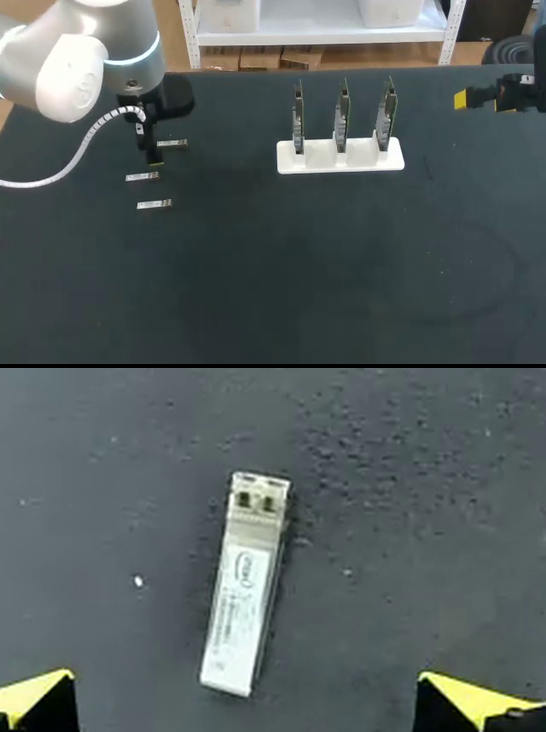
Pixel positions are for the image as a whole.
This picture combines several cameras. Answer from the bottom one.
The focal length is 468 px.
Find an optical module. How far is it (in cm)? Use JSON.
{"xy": [245, 553], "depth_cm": 11.6}
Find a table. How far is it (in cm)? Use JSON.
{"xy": [511, 368], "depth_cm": 10.5}
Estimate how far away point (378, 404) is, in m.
0.115
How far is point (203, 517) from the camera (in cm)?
12.7
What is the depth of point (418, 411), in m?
0.112
